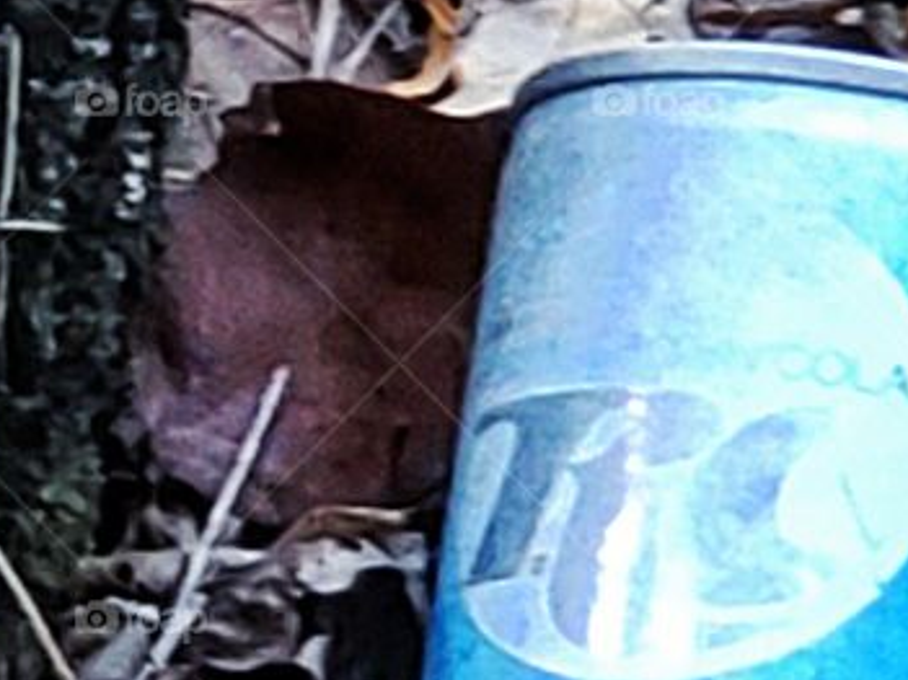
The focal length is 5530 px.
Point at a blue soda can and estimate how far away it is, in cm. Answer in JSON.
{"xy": [769, 562], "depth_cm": 57.8}
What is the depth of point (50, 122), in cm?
58.1
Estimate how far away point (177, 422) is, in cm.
61.9
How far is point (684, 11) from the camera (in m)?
0.640
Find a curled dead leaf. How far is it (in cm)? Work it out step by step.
Pixel: (319, 301)
Edges: (249, 513), (394, 99)
Apparent size = √((394 − 249)² + (513 − 99)²) = 439 px
Actual size ≈ 5.0 cm
Distance = focal length × actual size ÷ apparent size = 5530 × 5.0 ÷ 439 = 63.0 cm
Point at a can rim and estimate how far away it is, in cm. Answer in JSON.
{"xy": [865, 81], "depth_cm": 58.1}
